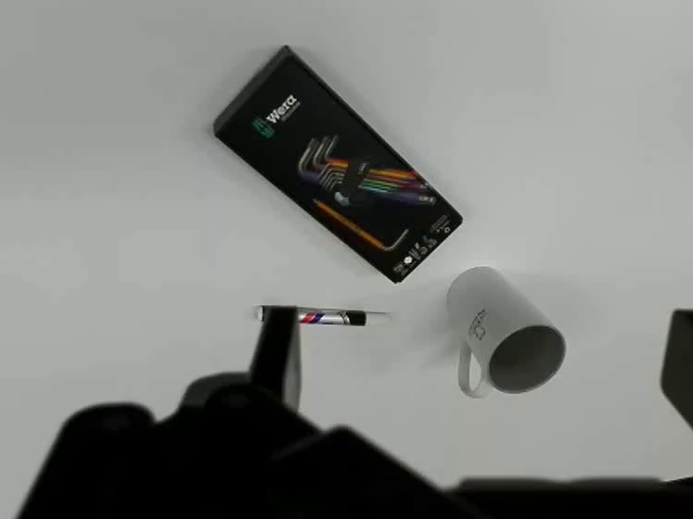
Work out how far the surface at (364, 113) is from the flat black box seen at (337, 163). Answer: 5.8 centimetres.
Tell me the distance from the camera to the surface at (573, 257). Answer: 78.0 centimetres.
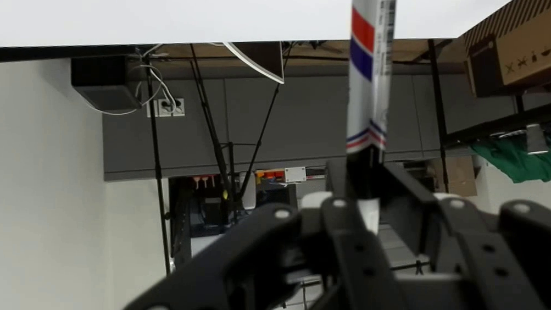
Work out how far the surface at (469, 14) is from the marker seen at (369, 51). Answer: 60.4 centimetres.
Tell me the distance from the camera to the marker seen at (369, 51). Answer: 13.8 centimetres.
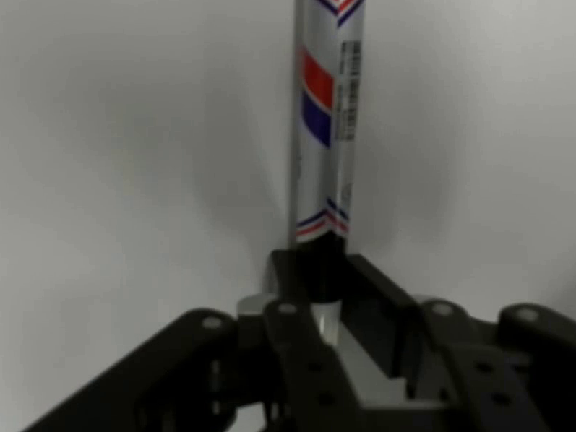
Work out how far the marker seen at (327, 108) is from the surface at (424, 45). Answer: 3.1 centimetres.
Tell me the distance from the camera to the marker seen at (327, 108). Answer: 14.5 centimetres.
